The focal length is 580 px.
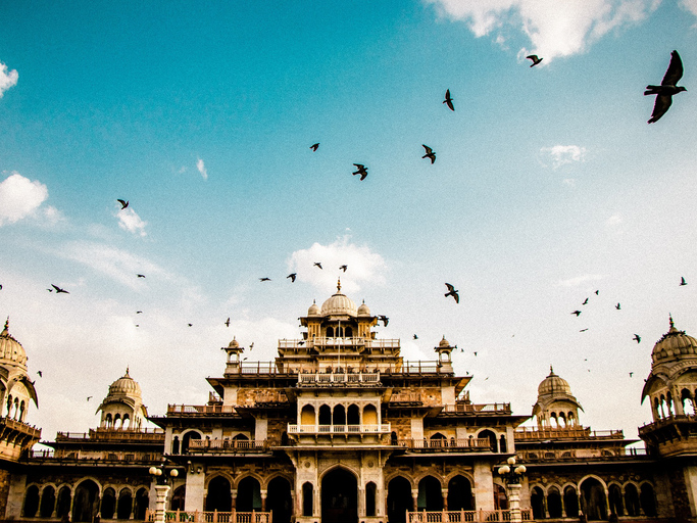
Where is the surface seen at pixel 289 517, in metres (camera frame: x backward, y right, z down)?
(-41.35, -4.22, 18.24)

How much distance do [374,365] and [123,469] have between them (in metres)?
21.4

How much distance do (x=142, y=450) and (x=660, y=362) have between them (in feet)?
143

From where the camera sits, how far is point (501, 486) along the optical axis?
43.6 meters

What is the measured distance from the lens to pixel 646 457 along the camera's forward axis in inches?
1779

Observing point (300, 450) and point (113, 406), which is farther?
point (113, 406)

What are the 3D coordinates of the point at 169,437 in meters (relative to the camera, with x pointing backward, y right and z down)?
(-44.09, -13.61, 13.43)

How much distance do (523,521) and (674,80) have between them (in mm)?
32273

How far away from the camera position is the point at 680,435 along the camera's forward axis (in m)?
42.4

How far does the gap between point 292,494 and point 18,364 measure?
85.0 ft

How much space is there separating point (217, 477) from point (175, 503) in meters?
6.78

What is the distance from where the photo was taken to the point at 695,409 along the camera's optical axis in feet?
144

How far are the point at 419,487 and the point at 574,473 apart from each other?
501 inches

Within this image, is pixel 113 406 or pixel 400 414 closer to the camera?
pixel 400 414

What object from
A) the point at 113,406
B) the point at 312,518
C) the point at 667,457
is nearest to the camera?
the point at 312,518

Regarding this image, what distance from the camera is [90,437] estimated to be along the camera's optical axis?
50.6 metres

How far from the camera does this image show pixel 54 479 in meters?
45.4

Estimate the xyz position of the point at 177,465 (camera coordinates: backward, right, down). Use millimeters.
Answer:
(-43599, -12916, 15354)

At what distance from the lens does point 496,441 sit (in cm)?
4350

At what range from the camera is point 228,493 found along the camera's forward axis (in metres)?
43.9

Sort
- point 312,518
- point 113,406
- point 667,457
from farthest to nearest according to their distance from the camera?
1. point 113,406
2. point 667,457
3. point 312,518

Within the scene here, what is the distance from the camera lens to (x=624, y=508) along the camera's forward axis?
44.0 metres

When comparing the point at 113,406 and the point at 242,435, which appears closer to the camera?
the point at 242,435
